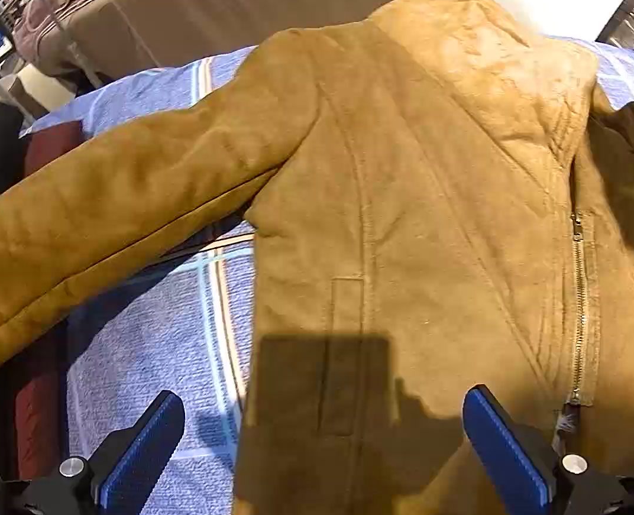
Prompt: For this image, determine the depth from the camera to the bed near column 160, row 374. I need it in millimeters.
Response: 263

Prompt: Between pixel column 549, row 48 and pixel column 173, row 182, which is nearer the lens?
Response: pixel column 173, row 182

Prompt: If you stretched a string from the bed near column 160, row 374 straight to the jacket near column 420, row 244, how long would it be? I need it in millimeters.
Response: 232

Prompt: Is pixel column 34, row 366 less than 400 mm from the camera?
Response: Yes

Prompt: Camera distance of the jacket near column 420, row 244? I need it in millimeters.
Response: 278

